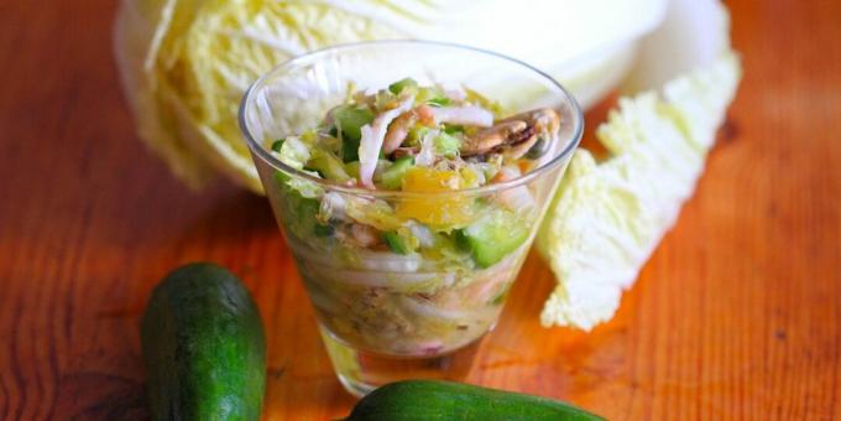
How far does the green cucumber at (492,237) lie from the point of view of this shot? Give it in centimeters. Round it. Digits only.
42
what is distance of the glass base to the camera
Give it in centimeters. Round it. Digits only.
45
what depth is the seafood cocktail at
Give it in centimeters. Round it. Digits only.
40
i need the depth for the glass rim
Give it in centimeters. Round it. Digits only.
40
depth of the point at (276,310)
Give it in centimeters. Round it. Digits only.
50
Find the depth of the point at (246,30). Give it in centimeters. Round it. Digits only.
50
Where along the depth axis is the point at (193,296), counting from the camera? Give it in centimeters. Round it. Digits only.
45
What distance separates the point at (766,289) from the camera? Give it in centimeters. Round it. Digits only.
51
